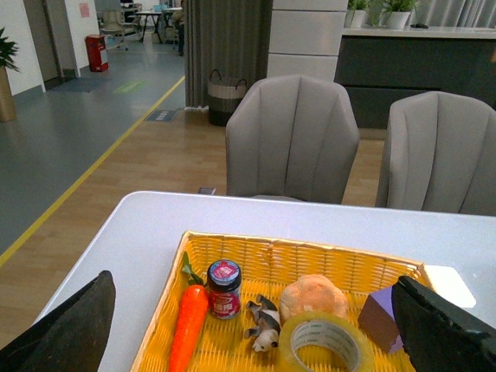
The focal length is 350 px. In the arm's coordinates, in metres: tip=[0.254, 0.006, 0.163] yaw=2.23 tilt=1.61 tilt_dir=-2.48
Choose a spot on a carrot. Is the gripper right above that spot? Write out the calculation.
Carrot: pixel (195, 301)
Where the gripper would land: below the image
Gap right in the image ≈ -0.031 m
Gap up in the image ≈ 0.288 m
Image right, in the arm's axes = (cos(yaw), sin(yaw)) = (cos(2.23), sin(2.23)) = (-0.612, 0.790)
Image up, in the arm's axes = (-sin(yaw), cos(yaw)) = (-0.790, -0.612)
Move = gap right × image right + gap up × image up = -0.031 × (-0.612, 0.790) + 0.288 × (-0.790, -0.612) = (-0.209, -0.201) m
Goal = tip + move = (0.254, 0.006) + (-0.209, -0.201) = (0.045, -0.195) m
Length of the move = √((-0.209)² + (-0.201)²) = 0.290 m
Lined up (within 0.02 m)? 0.290 ≥ 0.02, so no
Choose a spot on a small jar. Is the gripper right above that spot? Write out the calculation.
Small jar: pixel (223, 272)
Where the gripper would land: below the image
Gap right in the image ≈ 0.006 m
Gap up in the image ≈ 0.293 m
Image right, in the arm's axes = (cos(yaw), sin(yaw)) = (cos(2.23), sin(2.23)) = (-0.612, 0.790)
Image up, in the arm's axes = (-sin(yaw), cos(yaw)) = (-0.790, -0.612)
Move = gap right × image right + gap up × image up = 0.006 × (-0.612, 0.790) + 0.293 × (-0.790, -0.612) = (-0.235, -0.175) m
Goal = tip + move = (0.254, 0.006) + (-0.235, -0.175) = (0.019, -0.169) m
Length of the move = √((-0.235)² + (-0.175)²) = 0.293 m
Lined up (within 0.02 m)? 0.293 ≥ 0.02, so no
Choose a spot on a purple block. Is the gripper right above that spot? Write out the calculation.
Purple block: pixel (376, 320)
Where the gripper would land: below the image
Gap right in the image ≈ 0.211 m
Gap up in the image ≈ 0.259 m
Image right, in the arm's axes = (cos(yaw), sin(yaw)) = (cos(2.23), sin(2.23)) = (-0.612, 0.790)
Image up, in the arm's axes = (-sin(yaw), cos(yaw)) = (-0.790, -0.612)
Move = gap right × image right + gap up × image up = 0.211 × (-0.612, 0.790) + 0.259 × (-0.790, -0.612) = (-0.334, 0.008) m
Goal = tip + move = (0.254, 0.006) + (-0.334, 0.008) = (-0.080, 0.014) m
Length of the move = √((-0.334)² + 0.008²) = 0.334 m
Lined up (within 0.02 m)? 0.334 ≥ 0.02, so no
